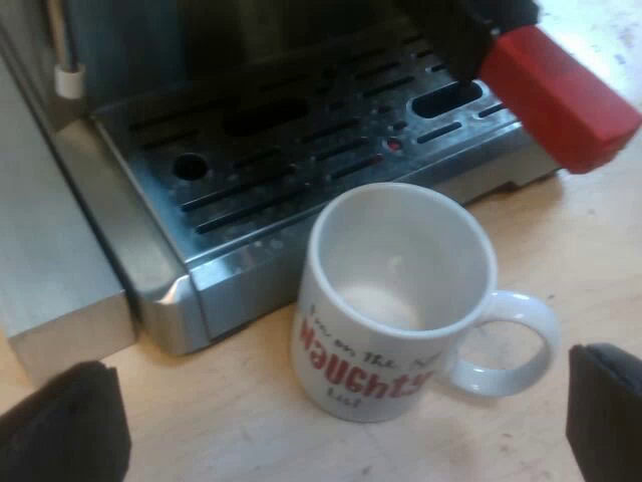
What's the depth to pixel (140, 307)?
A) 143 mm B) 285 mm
B) 285 mm
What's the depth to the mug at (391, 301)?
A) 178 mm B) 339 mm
B) 339 mm
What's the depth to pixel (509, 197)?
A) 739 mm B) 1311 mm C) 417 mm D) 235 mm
C) 417 mm
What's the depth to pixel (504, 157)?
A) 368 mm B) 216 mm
A) 368 mm
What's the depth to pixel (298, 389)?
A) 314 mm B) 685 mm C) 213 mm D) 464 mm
A) 314 mm
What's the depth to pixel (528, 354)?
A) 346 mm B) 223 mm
A) 346 mm
